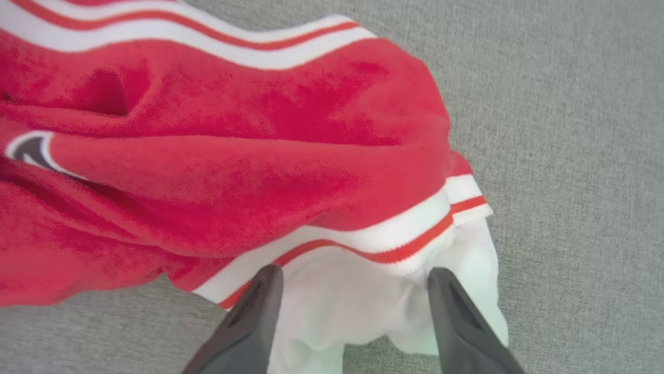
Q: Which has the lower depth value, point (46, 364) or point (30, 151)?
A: Point (30, 151)
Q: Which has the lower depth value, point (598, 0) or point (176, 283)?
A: Point (176, 283)
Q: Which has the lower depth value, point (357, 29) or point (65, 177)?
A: Point (65, 177)
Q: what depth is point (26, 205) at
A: 4.3 in
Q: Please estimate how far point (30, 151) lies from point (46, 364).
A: 3.0 in
